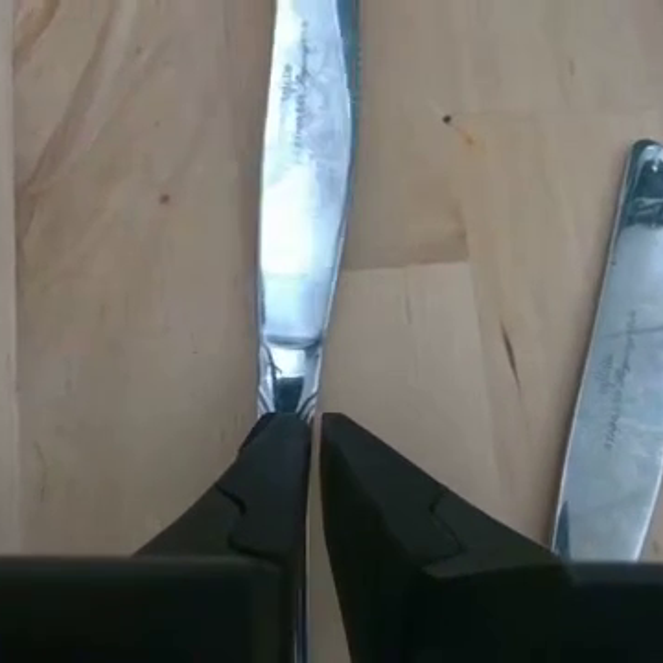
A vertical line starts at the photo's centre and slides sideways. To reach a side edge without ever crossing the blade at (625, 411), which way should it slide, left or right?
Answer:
left
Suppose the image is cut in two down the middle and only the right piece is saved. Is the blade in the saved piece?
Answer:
yes
